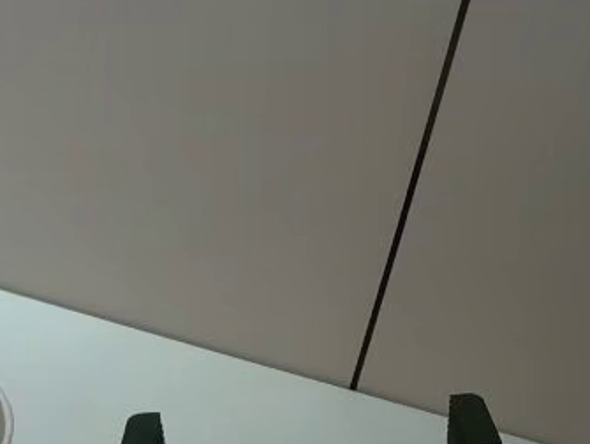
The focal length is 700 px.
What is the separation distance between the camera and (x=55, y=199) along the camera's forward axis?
441 millimetres

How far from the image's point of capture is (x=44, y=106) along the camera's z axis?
1.354 feet

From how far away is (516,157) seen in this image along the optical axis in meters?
0.365

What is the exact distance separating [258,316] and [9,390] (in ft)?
0.508

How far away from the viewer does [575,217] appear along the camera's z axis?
372 mm

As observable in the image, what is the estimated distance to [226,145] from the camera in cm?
39.8

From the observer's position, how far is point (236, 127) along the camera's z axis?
39.2 cm

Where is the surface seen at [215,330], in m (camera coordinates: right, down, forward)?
(-0.053, 0.072, 0.460)

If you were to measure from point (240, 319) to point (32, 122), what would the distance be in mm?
178

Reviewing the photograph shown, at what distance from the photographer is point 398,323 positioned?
42.6 cm

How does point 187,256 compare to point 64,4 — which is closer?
point 64,4

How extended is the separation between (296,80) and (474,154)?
103 millimetres

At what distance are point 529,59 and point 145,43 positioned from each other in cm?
20.2

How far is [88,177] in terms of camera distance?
42.8 centimetres

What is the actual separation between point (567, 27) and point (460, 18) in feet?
0.166

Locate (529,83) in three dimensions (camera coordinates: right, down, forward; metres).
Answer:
(0.117, -0.069, 0.346)

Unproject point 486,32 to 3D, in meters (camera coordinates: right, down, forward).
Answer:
(0.094, -0.093, 0.340)

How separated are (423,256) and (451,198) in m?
0.040

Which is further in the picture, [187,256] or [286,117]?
[187,256]

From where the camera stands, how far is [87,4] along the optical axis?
1.241ft
